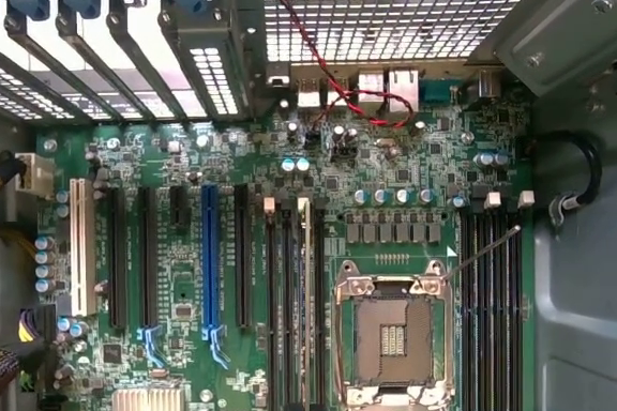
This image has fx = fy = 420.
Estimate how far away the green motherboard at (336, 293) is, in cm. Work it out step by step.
True size ≈ 31.9 cm
Endpoints: (42, 299), (533, 290)
Apparent size = √((533 − 42)² + (299 − 290)²) = 491 px
Depth = focal length × true size / apparent size = 420 × 31.9 / 491 = 27.3 cm
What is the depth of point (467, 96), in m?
0.263
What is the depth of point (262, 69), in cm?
24.3
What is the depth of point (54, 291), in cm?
27.5
